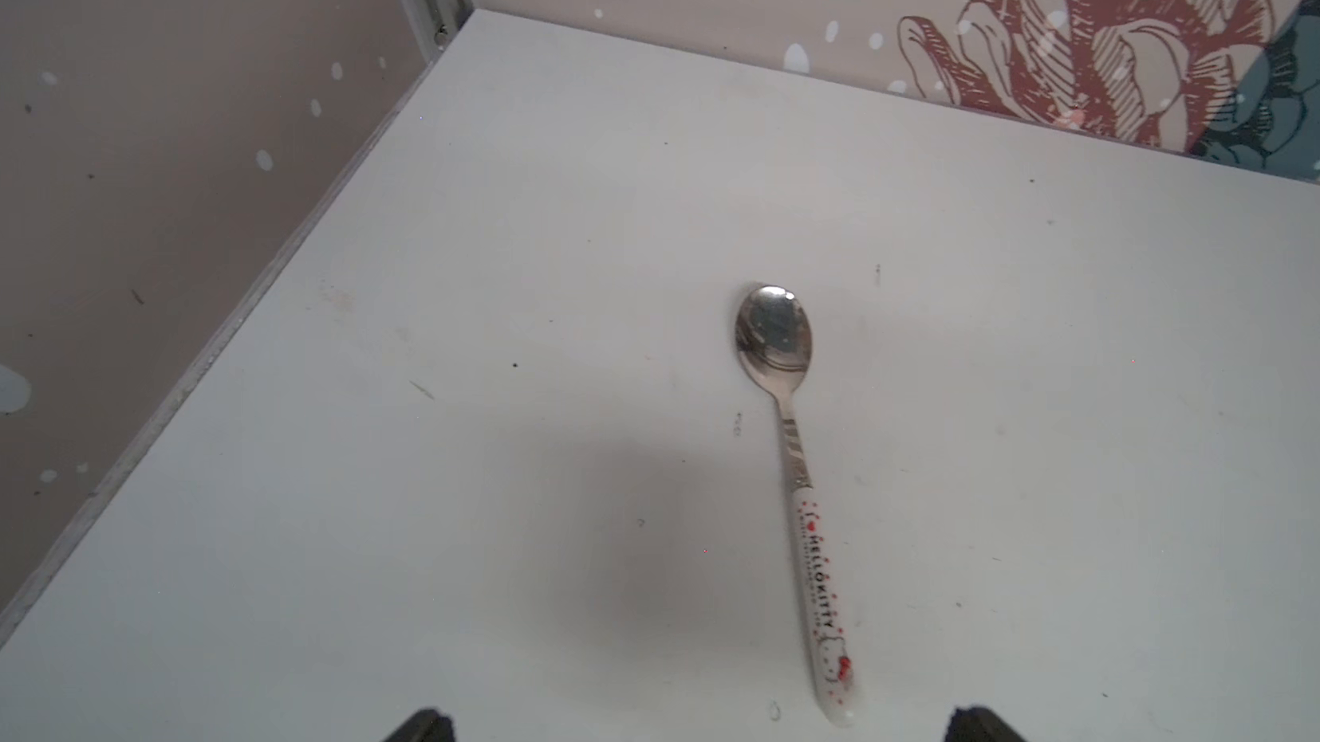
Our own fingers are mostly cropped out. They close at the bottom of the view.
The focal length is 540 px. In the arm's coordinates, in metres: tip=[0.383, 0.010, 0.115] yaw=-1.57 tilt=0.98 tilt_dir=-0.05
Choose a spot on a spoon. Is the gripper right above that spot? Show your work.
Spoon: at (803, 497)
Spot straight below the gripper: (685, 736)
Error right in the picture ≈ 0.047 m
Error up in the picture ≈ 0.080 m
Picture right, in the arm's axes = (cos(yaw), sin(yaw)) = (cos(-1.57), sin(-1.57)) = (0.001, -1.000)
Picture up, in the arm's axes = (-sin(yaw), cos(yaw)) = (1.000, 0.001)
Move = error right · picture right + error up · picture up = 0.047 · (0.001, -1.000) + 0.080 · (1.000, 0.001) = (0.080, -0.047) m
New position = tip + move = (0.383, 0.010) + (0.080, -0.047) = (0.463, -0.037) m
Distance to move = √(0.080² + (-0.047)²) = 0.093 m
Lined up (within 0.02 m)? 0.093 ≥ 0.02, so no
